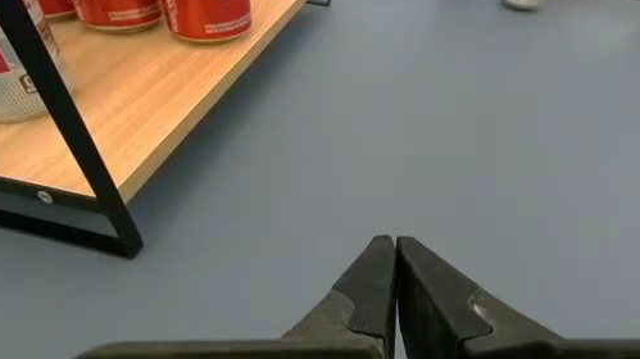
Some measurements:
Input: Would you say the surface at (x=407, y=314) or the surface at (x=277, y=96) is farther from the camera?
Output: surface at (x=277, y=96)
Input: I need the actual distance from the surface at (x=277, y=96) to the surface at (x=18, y=121), not the on-screen one. (in inches) Just the number.
Output: 7.1
Input: 20 inches — is the surface at (x=154, y=105) closer than that to the camera? Answer yes or no.
Output: yes
Input: How much farther than the surface at (x=18, y=121) is the surface at (x=320, y=33) from the camera in inches? Just the number.
Output: 8.3
Input: Tell me how far into the scene the surface at (x=444, y=45) sits, measured from the camera. (in inches) Just the number.
Output: 17.8
Input: Would the surface at (x=87, y=222) be more than 20 inches from the camera in this shot? Answer yes or no.
Output: no
Input: In three-dimensional space, how far apart are the surface at (x=320, y=33) and the surface at (x=154, y=105) in inches? Just the number.
Output: 9.8
